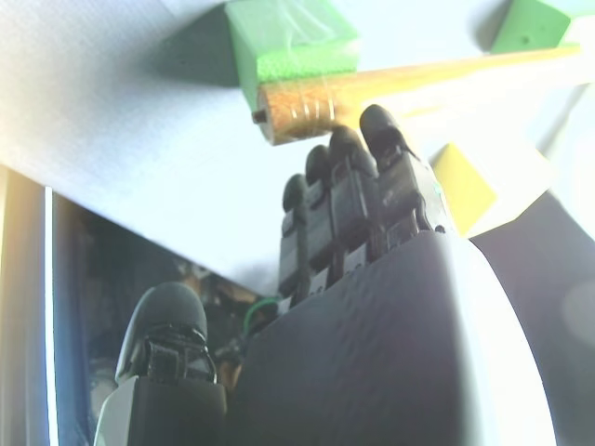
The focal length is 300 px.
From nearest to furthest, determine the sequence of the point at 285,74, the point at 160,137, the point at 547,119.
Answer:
the point at 285,74, the point at 160,137, the point at 547,119

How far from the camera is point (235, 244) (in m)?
0.42

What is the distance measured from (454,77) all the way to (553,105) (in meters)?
0.39

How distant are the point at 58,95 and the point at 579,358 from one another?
0.77m

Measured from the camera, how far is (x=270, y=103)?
151mm

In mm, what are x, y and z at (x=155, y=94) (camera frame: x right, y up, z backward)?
(-112, 99, -210)

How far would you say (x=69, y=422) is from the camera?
39.4 centimetres

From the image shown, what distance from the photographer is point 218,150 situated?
271 mm

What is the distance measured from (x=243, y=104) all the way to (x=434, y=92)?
0.476 ft

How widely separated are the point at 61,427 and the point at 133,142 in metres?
0.40

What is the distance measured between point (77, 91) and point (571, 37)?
1.133ft

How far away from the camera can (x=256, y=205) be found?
35.9 centimetres

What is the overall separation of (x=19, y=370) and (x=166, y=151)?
36.5 cm

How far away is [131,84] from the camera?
0.651 feet

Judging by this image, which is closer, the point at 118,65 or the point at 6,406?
the point at 118,65

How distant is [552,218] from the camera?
1.920 feet

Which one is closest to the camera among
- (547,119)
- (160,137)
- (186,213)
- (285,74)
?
(285,74)

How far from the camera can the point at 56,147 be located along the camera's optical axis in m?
0.21

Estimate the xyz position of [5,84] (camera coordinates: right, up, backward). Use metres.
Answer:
(-0.182, 0.089, -0.171)

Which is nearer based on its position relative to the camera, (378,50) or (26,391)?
(378,50)

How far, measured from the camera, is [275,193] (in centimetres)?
35.4

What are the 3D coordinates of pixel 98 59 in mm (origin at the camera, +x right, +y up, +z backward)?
(-132, 107, -180)
